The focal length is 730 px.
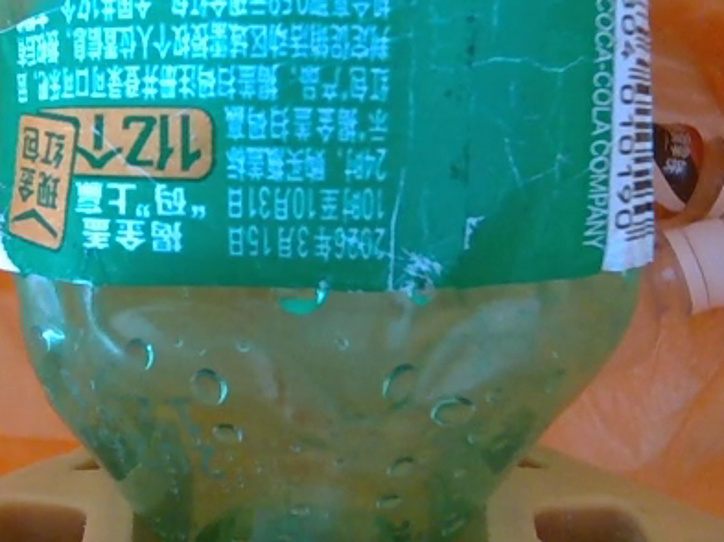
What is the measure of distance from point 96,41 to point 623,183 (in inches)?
1.81

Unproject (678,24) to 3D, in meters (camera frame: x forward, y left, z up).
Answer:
(0.264, -0.115, 0.090)

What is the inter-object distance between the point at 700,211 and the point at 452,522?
0.236 meters

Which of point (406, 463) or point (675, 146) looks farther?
point (675, 146)

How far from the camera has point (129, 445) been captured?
0.204ft

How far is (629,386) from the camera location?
0.989 ft

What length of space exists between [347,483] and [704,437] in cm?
26.5

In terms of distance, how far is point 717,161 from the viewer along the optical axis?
10.62 inches

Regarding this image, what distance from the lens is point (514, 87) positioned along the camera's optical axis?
2.24 inches

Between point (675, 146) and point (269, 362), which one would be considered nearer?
point (269, 362)

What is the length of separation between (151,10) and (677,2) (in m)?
0.246

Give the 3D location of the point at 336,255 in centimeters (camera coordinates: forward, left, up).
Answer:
(5.6, 0.2, 0.1)

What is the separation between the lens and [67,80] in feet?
0.184

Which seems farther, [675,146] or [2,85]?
[675,146]

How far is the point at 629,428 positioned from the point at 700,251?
79mm

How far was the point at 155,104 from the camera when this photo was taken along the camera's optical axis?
5.4cm

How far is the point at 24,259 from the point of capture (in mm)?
61

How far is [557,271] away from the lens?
6.2 cm

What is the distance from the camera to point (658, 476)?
295 millimetres

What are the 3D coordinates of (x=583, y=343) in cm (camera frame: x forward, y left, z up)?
(6.5, -1.9, -0.6)
